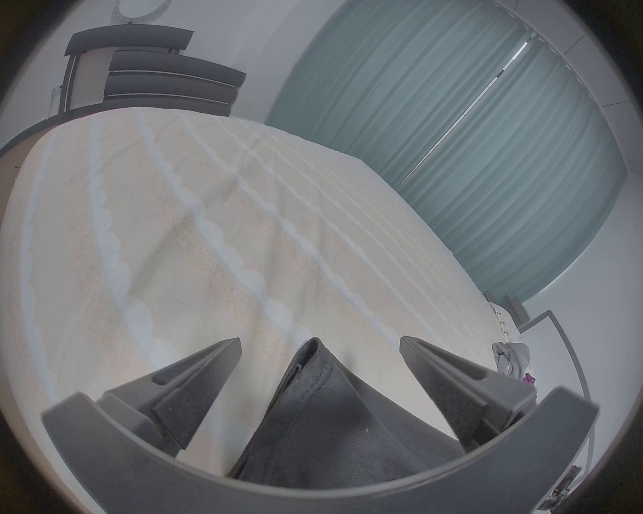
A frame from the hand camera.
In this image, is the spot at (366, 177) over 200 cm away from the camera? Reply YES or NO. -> NO
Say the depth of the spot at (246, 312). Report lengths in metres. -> 0.112
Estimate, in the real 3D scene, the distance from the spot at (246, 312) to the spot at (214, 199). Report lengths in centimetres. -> 11.8
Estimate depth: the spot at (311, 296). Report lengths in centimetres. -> 15.3
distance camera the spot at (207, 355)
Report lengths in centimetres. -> 6.4
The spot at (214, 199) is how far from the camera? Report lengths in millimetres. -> 152
